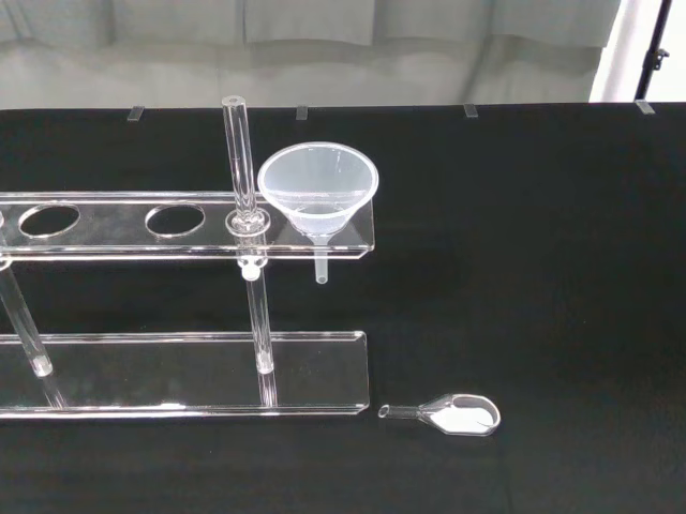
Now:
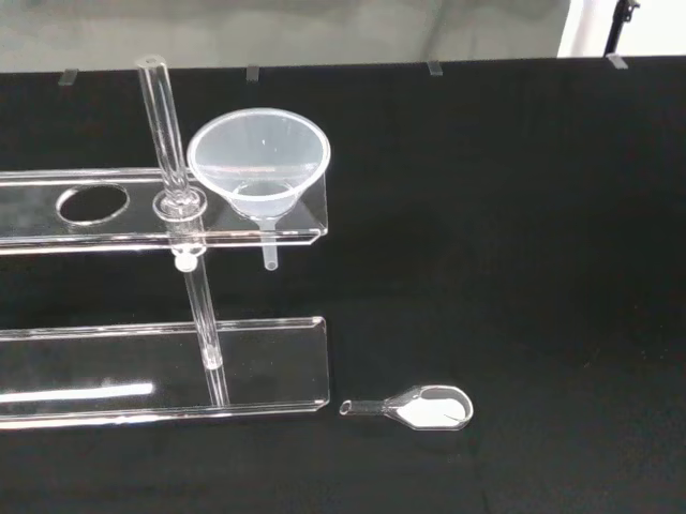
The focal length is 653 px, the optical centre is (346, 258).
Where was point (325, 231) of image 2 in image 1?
[372, 248]
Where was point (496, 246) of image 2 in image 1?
[525, 274]
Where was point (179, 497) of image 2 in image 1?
[234, 483]
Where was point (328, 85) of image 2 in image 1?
[371, 124]
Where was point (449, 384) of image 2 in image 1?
[478, 394]
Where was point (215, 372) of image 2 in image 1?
[267, 376]
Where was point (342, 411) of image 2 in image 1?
[380, 414]
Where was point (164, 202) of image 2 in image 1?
[234, 220]
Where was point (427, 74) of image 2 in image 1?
[463, 116]
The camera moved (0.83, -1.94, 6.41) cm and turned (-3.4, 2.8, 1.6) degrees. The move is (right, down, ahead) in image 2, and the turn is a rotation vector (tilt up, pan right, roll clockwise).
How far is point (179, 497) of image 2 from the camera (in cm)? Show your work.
Match in image 1: (234, 483)
Lens distortion: small
With the camera's turn undone = (234, 483) rotated by (3.4, -2.8, -1.6) degrees = (209, 446)
Disparity in y = 446 - 497 = -51 px
Pixels from centre = 446 - 258 = 188 px
Depth = (focal length * move down - pixels from centre * move ahead) / disparity = (653 * (-1.94) - 188 * 6.41) / (-51) = (-1266.82 - 1205.08) / (-51) = -2471.9 / (-51) = 48.5 cm
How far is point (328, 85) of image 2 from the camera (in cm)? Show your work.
Match in image 1: (371, 124)
Lens distortion: small
With the camera's turn undone = (371, 124) rotated by (3.4, -2.8, -1.6) degrees = (335, 83)
Disparity in x = 335 - 328 = 7 px, too small to triangulate
Estimated depth ≈ 94.4 cm
